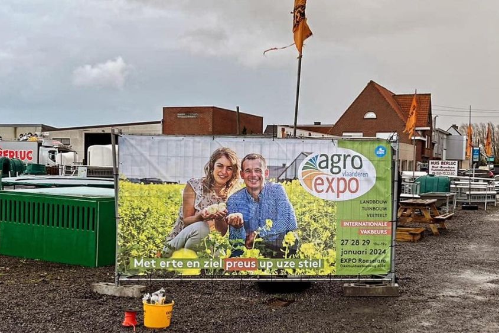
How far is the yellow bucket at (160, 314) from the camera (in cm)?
609.0
